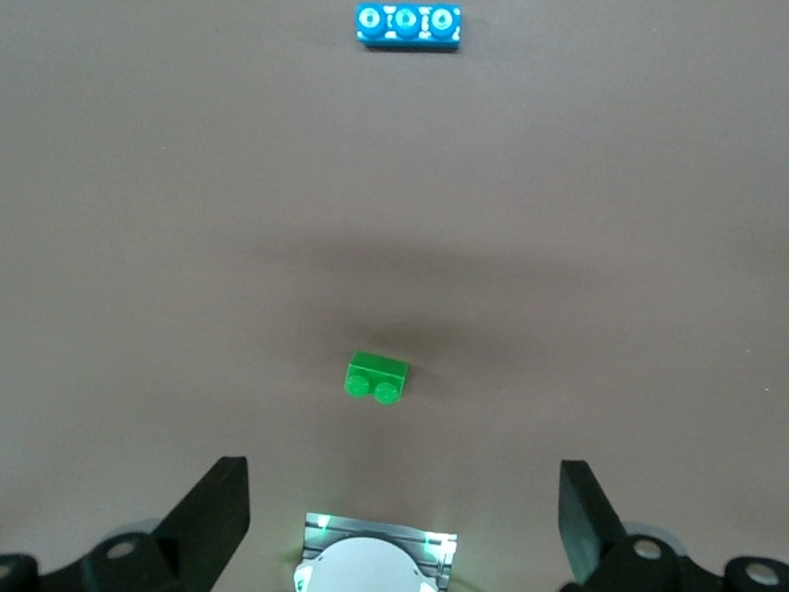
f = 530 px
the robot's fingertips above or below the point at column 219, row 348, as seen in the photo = below
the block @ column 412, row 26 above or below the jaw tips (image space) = above
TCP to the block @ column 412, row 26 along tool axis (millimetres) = 331
